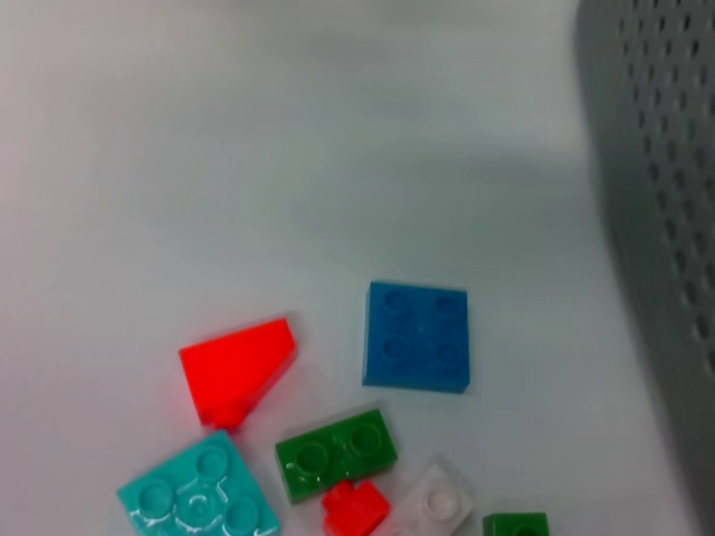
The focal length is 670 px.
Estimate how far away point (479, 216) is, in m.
0.233
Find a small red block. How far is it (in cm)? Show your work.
Pixel: (231, 369)
Endpoints: (191, 394), (291, 362)
Size in pixels = sqrt((291 - 191)^2 + (394 - 362)^2) = 105 px
True size: about 2.8 cm
Depth = focal length * true size / size in pixels = 670 * 2.8 / 105 = 17.9 cm
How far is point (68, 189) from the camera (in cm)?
21.6
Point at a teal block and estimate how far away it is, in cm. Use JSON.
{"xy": [202, 491], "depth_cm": 17.4}
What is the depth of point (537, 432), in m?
0.201
